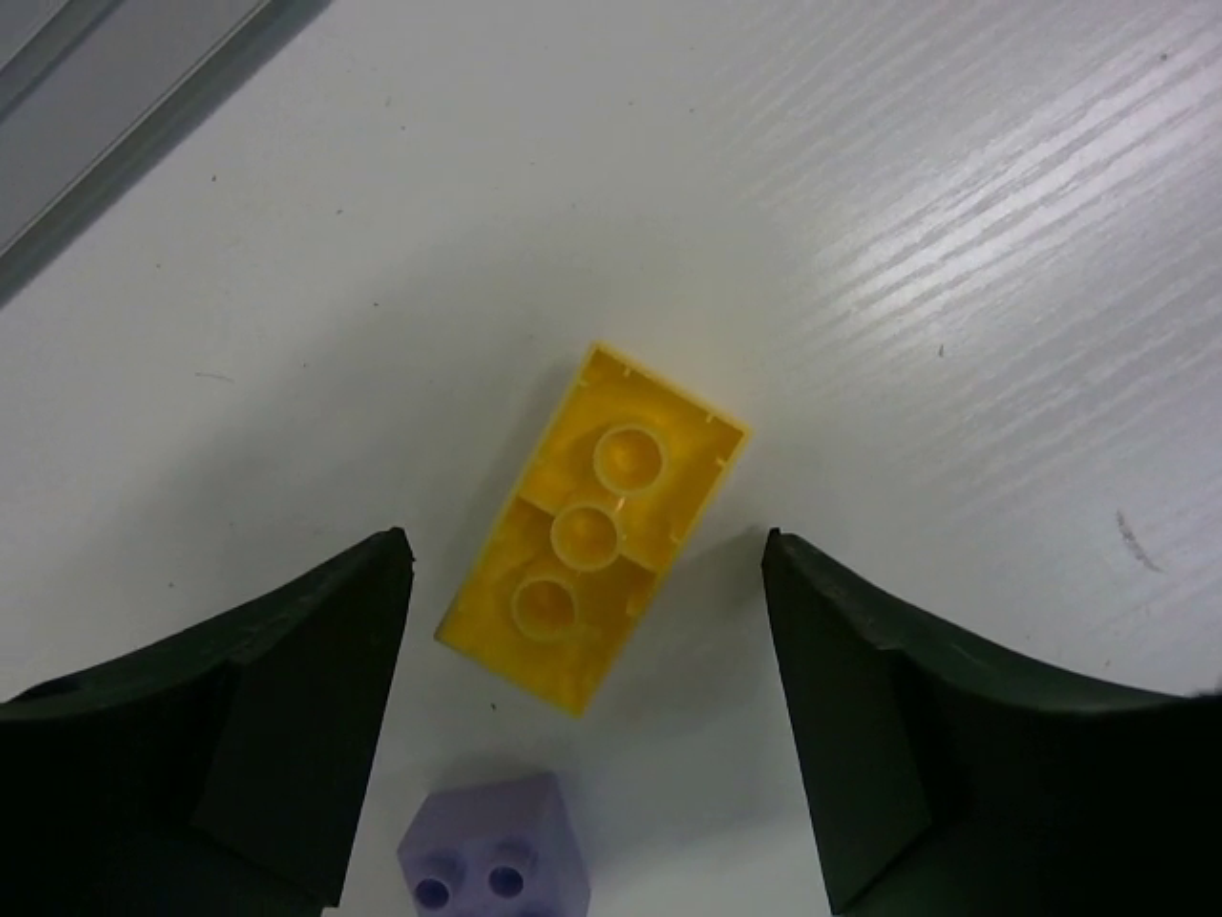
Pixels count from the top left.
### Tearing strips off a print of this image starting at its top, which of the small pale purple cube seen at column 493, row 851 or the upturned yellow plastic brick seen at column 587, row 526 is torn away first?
The upturned yellow plastic brick.

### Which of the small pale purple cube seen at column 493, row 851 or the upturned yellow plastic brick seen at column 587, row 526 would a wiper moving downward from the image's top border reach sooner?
The upturned yellow plastic brick.

